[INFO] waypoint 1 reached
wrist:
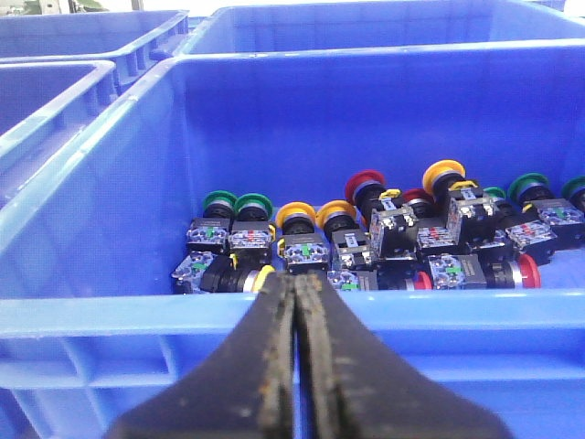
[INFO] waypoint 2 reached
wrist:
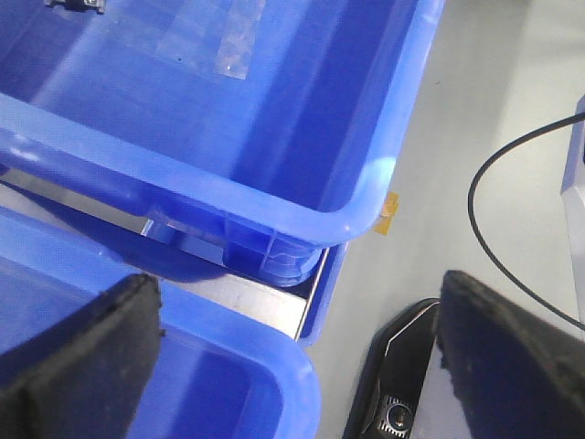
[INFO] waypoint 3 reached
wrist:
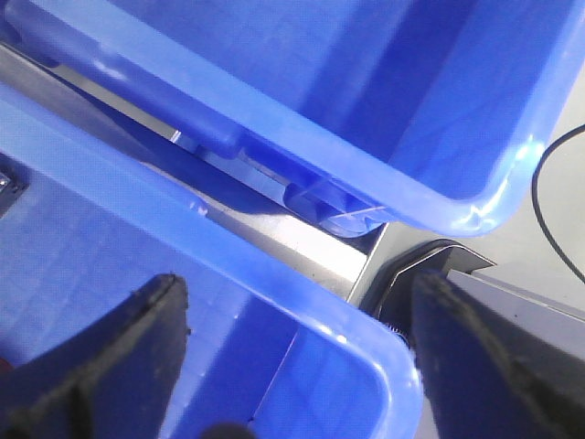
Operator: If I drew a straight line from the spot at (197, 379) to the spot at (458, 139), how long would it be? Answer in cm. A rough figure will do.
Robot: about 25 cm
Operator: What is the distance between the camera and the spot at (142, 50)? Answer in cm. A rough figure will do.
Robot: about 19 cm
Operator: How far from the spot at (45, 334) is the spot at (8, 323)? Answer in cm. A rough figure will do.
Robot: about 3 cm
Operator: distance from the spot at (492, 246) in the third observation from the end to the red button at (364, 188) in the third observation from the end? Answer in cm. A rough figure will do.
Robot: about 11 cm
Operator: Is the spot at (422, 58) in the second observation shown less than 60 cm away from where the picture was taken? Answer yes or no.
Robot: yes
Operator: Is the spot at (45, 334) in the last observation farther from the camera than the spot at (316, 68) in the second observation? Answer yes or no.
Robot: no
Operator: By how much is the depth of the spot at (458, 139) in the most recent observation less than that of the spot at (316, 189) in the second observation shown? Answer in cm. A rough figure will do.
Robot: 16 cm
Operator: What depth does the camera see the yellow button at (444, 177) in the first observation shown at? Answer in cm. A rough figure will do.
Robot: about 40 cm
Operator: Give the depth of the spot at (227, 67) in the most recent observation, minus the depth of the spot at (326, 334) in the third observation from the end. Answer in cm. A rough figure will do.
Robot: 29 cm
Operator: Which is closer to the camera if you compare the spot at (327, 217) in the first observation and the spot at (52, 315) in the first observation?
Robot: the spot at (52, 315) in the first observation
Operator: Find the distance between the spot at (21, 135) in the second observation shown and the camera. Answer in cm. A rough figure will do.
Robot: about 23 cm
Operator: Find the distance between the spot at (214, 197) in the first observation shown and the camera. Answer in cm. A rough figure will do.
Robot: about 43 cm
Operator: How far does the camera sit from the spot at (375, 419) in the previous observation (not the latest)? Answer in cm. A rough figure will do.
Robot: about 110 cm
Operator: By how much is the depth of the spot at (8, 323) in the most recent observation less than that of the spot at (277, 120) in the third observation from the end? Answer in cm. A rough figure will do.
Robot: 9 cm
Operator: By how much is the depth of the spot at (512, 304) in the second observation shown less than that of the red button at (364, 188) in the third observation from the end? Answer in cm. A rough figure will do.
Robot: 30 cm
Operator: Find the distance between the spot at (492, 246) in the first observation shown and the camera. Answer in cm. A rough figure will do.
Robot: about 37 cm
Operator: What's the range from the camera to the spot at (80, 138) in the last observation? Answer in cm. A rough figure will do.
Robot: about 19 cm
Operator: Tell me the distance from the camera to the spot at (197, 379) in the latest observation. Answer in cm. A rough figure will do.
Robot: about 34 cm
